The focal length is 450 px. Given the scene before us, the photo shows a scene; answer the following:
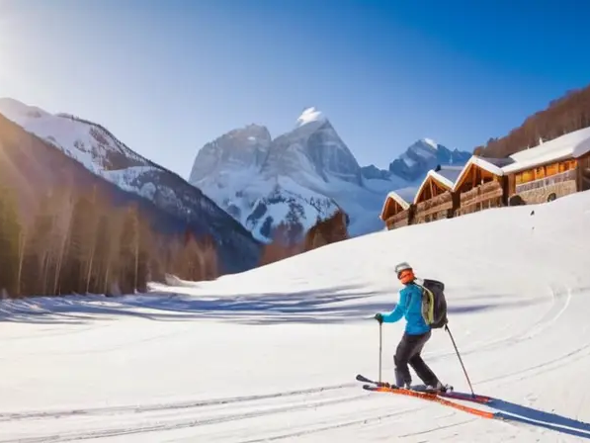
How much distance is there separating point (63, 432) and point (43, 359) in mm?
5286

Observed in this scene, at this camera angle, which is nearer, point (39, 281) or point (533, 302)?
point (533, 302)

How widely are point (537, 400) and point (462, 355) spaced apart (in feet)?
11.4

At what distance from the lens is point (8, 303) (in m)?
26.9

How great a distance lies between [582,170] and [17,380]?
4599 cm

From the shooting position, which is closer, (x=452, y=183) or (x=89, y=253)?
(x=89, y=253)

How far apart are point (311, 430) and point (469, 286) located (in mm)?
20897

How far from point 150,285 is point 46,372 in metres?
54.9

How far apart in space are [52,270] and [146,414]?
1465 inches

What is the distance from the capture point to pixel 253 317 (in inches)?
785

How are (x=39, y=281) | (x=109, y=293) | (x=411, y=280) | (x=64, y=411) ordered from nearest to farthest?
(x=64, y=411) < (x=411, y=280) < (x=39, y=281) < (x=109, y=293)

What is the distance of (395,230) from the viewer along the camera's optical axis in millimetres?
46295

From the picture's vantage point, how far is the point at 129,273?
47.8 m

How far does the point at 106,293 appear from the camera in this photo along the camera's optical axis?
43.4 meters

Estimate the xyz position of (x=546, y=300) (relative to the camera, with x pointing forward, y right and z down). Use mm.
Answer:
(18828, 10206, 3203)

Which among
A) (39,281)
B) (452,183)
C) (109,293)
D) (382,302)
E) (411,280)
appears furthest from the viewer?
(452,183)

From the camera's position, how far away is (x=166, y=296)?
40.5m

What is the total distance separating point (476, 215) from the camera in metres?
41.7

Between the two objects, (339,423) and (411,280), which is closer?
(339,423)

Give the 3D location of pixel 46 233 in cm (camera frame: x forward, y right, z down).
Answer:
(3718, -2099, 105)

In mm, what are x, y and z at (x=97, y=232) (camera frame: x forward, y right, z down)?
(43501, -19477, 1124)

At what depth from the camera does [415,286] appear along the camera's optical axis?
731cm

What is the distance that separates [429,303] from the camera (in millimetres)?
7225
